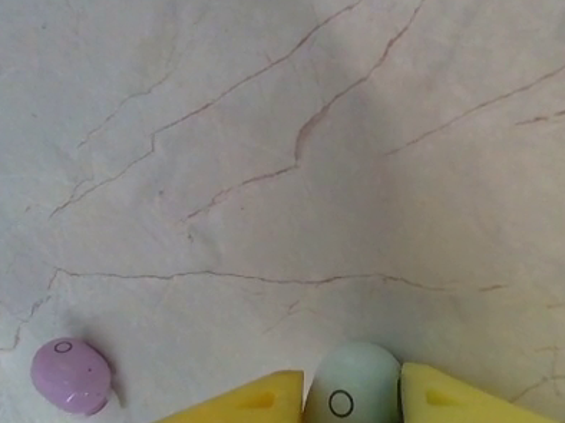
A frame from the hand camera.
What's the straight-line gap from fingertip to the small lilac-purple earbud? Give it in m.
0.085 meters
